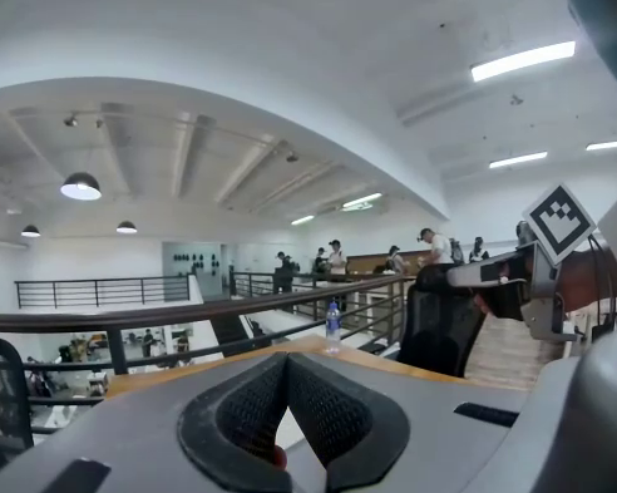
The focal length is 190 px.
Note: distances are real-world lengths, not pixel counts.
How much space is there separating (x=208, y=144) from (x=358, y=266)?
5344mm

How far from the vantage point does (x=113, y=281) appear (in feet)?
11.886

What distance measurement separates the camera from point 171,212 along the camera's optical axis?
4.907 metres

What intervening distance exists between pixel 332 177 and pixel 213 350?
4.847m

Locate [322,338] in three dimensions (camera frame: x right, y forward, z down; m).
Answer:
(0.091, 1.000, 0.517)

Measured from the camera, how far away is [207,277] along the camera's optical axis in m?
5.602

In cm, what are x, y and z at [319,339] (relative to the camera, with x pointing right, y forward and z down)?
(6.9, 98.8, 51.9)

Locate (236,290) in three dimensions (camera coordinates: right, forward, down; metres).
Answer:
(-2.333, 5.720, 1.432)

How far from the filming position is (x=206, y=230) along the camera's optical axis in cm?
559.6

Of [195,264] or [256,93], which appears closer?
[256,93]

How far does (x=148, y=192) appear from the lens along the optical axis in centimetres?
436.5

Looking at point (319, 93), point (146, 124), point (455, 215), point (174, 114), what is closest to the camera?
point (319, 93)

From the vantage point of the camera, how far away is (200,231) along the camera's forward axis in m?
5.460

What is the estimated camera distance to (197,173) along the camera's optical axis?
4.295m

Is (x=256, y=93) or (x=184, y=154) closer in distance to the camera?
(x=256, y=93)

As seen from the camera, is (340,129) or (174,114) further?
(174,114)

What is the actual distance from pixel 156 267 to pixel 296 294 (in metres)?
5.640

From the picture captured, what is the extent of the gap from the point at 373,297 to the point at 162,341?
6.023 meters

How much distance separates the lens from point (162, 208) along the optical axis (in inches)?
185.90

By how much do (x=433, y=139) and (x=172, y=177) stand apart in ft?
20.196

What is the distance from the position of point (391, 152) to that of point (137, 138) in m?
4.470

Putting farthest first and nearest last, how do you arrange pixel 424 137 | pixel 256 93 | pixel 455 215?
1. pixel 455 215
2. pixel 424 137
3. pixel 256 93

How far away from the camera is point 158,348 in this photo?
4151mm
